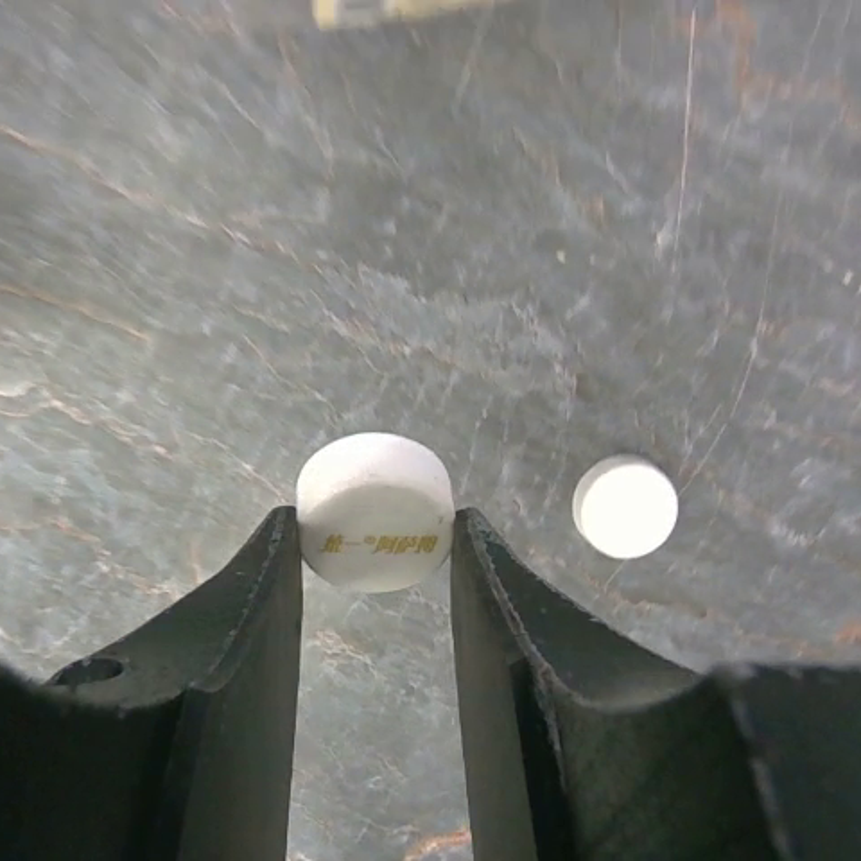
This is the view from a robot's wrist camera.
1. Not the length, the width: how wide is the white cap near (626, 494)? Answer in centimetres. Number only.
4.1
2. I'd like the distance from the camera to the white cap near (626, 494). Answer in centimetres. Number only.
30.3
